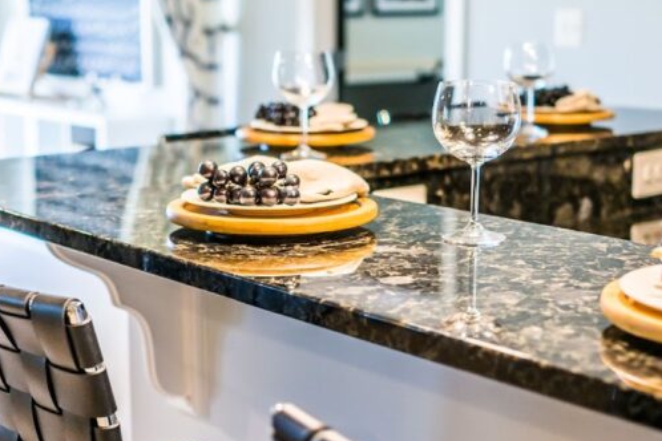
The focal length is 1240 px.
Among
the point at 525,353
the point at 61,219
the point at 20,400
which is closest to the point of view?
the point at 525,353

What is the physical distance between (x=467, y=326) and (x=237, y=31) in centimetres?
439

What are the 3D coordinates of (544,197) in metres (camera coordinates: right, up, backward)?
(0.48, 0.05, -2.82)

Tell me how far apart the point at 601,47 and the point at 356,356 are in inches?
105

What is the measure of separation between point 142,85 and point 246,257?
4764 millimetres

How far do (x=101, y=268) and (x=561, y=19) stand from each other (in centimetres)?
267

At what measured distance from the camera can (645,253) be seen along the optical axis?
1668 mm

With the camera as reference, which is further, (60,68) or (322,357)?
(60,68)

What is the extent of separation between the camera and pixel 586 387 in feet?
3.71

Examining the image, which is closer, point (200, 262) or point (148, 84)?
point (200, 262)

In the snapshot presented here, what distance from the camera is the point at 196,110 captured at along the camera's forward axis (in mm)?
5495

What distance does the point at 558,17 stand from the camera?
4.23 metres

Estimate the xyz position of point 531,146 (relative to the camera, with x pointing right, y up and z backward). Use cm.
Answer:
(44, 16, -274)

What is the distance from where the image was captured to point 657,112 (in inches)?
142

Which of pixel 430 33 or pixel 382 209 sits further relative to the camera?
pixel 430 33

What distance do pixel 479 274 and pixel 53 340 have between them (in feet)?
1.71

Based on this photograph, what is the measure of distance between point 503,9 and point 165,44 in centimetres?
220

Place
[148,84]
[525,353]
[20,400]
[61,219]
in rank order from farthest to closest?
[148,84]
[61,219]
[20,400]
[525,353]

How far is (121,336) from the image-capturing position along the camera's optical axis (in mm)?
2382

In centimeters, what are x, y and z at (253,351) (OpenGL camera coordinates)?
(-12, -20, -189)

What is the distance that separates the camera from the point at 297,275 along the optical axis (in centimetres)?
151

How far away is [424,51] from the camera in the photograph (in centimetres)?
654

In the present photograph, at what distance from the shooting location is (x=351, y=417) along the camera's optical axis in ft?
5.66
